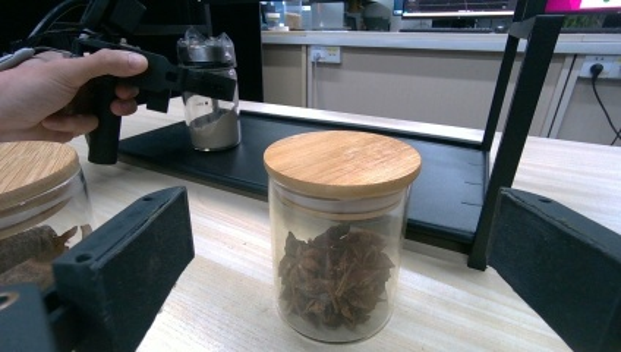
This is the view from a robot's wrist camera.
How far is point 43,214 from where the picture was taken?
11.2 centimetres
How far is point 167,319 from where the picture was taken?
16.2 centimetres
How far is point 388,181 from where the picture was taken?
11.3 centimetres
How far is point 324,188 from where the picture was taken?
11.1 centimetres
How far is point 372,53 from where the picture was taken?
160.4 centimetres
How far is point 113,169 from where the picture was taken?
33.2 centimetres
